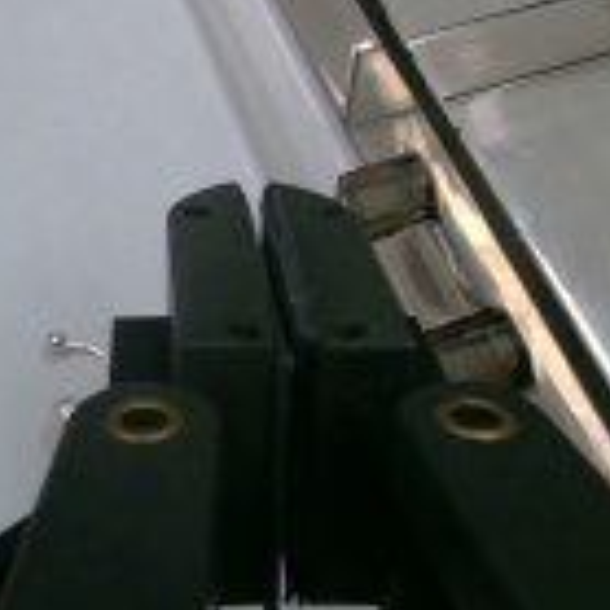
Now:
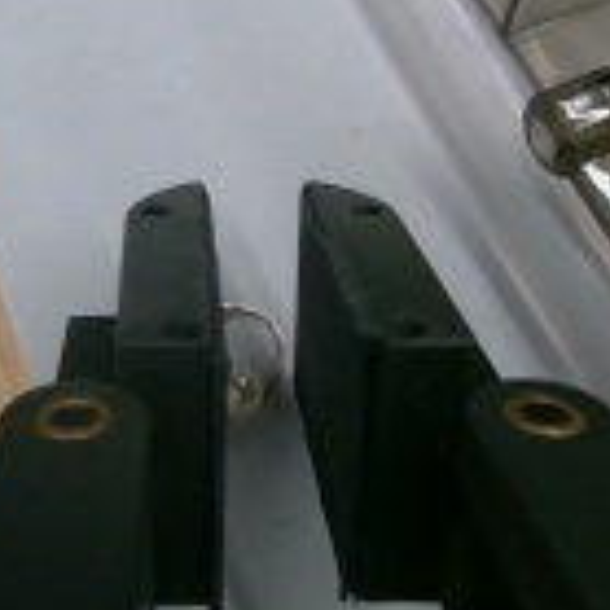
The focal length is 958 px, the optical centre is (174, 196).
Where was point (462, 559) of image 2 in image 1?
on the gripper
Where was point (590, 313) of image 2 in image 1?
hidden
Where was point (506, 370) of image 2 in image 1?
hidden
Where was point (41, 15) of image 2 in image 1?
out of view
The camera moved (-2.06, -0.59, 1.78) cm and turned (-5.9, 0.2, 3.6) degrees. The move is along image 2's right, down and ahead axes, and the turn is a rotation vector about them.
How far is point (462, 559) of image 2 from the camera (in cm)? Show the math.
Match in image 1: it moves with the camera, so can't triangulate
Estimated depth ≈ 6.8 cm
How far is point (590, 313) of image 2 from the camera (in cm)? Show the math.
Match in image 1: hidden, so can't triangulate
Estimated depth ≈ 11.6 cm
